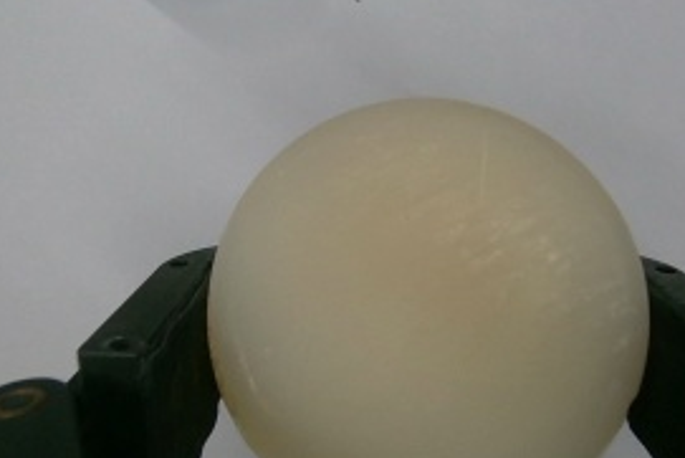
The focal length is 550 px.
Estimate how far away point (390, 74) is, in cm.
15.9
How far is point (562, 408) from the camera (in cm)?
7.0
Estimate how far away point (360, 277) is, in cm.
7.1
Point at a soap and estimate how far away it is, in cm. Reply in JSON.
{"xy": [428, 317], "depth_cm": 6.9}
